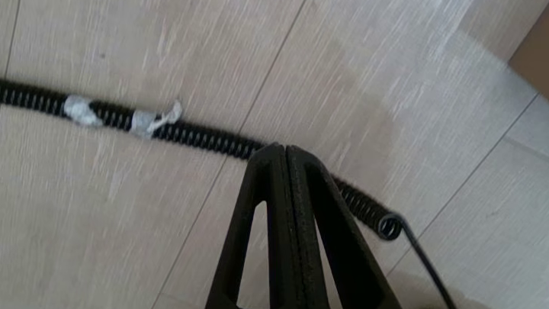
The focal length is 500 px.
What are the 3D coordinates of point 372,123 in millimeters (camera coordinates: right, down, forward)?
(83, -26, 435)

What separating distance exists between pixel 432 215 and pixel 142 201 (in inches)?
11.05

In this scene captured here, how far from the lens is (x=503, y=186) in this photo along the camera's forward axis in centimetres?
46.3

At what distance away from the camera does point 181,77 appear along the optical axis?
1.369 feet

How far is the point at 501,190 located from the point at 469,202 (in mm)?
29

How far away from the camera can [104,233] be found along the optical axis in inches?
19.62

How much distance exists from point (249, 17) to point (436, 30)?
14.5 centimetres

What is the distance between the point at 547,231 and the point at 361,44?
26.4 cm

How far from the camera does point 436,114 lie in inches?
16.92

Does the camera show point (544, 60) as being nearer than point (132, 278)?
Yes

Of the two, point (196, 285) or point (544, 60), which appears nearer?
point (544, 60)

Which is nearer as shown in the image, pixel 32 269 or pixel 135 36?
pixel 135 36

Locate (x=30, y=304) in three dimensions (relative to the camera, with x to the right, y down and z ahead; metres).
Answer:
(-0.286, 0.175, 0.549)

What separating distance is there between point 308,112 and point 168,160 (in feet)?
0.445

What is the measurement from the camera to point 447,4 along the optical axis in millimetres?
388

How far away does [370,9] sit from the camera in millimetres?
390

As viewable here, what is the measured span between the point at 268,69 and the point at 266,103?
0.029 m

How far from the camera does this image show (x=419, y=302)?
521 millimetres

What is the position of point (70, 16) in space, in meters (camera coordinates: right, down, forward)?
(-0.165, -0.111, 0.394)

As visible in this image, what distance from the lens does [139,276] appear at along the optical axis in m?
0.524

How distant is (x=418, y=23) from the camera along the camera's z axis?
39.4cm
